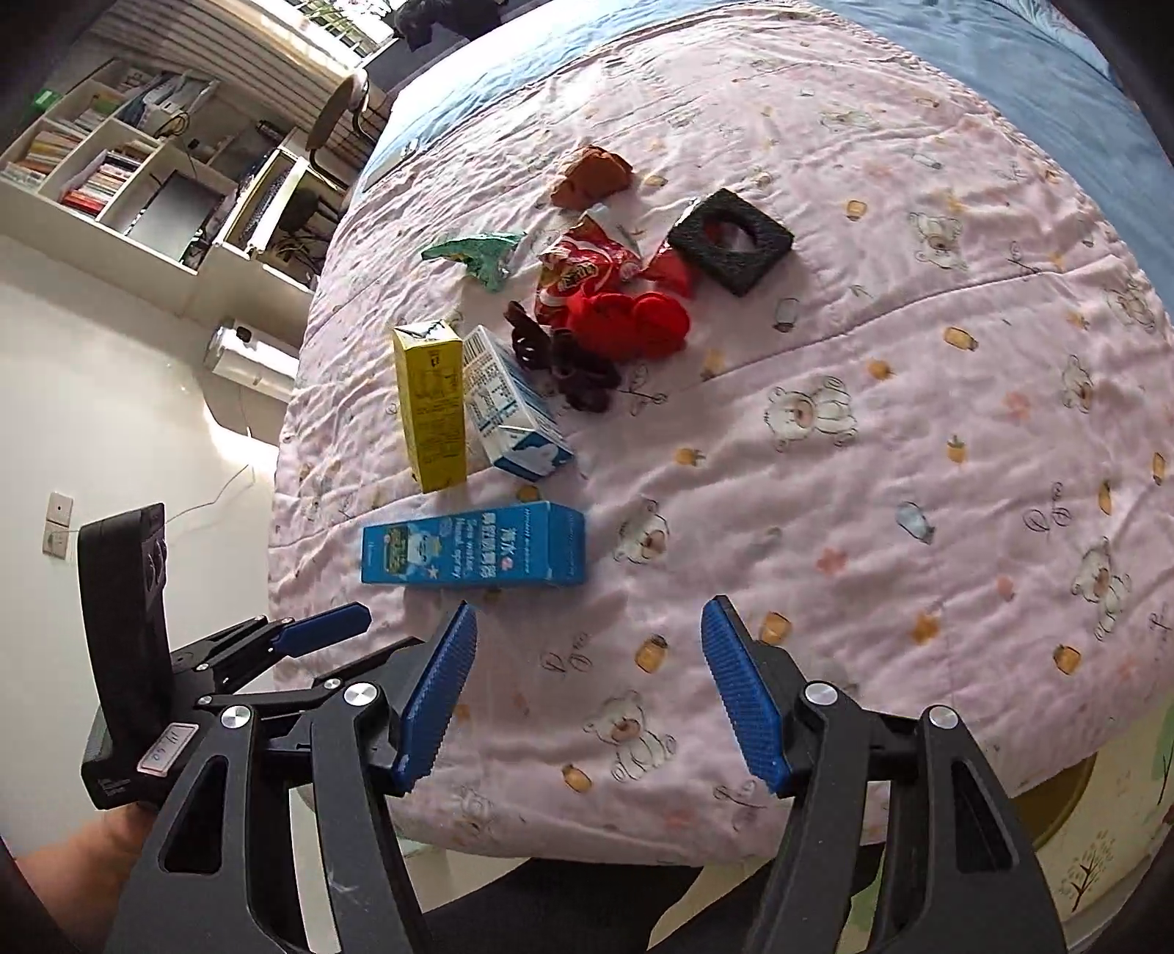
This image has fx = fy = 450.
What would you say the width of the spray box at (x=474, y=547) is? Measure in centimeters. approx. 4.7 cm
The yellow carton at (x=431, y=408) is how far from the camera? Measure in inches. approx. 11.3 in
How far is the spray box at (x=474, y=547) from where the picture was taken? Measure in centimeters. approx. 27.4 cm
